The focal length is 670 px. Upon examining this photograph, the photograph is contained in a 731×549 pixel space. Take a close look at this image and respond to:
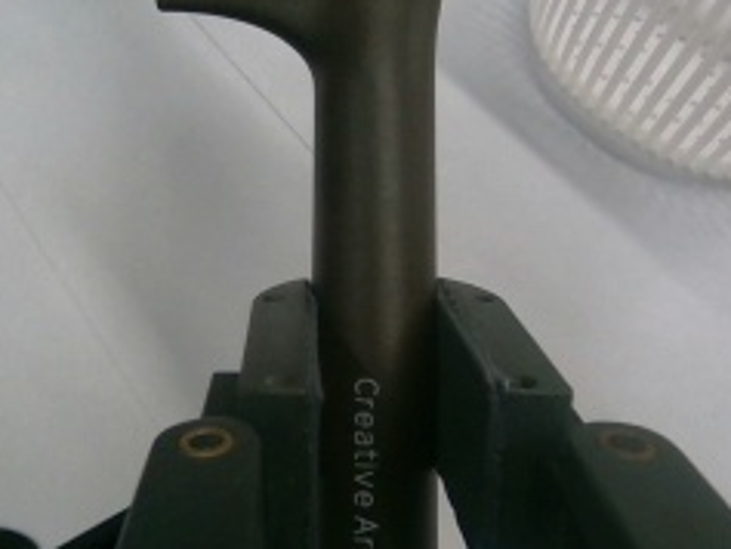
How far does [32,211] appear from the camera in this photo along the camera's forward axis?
0.207 metres

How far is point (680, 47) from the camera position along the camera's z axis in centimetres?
20.6

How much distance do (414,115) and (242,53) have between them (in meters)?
0.182

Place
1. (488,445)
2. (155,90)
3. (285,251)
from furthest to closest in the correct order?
(155,90) → (285,251) → (488,445)

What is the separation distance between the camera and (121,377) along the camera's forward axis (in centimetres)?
18.6

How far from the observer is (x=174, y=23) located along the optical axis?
0.829 feet

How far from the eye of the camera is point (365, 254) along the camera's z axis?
83mm

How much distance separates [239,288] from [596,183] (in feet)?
0.420

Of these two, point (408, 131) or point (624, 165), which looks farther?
point (624, 165)

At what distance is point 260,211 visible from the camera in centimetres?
21.8

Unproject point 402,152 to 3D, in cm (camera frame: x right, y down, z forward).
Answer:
(0.4, -1.5, 8.5)

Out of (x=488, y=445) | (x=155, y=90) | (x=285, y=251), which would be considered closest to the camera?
(x=488, y=445)

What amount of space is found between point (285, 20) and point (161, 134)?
151mm

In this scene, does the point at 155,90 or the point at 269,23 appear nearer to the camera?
the point at 269,23

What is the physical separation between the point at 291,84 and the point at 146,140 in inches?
2.22

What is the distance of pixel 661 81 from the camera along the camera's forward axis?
216mm

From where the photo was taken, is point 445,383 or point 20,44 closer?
point 445,383

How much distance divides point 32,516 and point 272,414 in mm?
130

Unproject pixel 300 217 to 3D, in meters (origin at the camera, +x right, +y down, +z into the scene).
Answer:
(-0.021, -0.018, 0.218)

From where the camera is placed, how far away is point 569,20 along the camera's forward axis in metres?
0.235

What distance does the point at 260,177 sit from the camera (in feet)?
0.735

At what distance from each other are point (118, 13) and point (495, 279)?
172mm

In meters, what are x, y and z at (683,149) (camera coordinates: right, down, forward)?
(0.103, -0.041, 0.230)
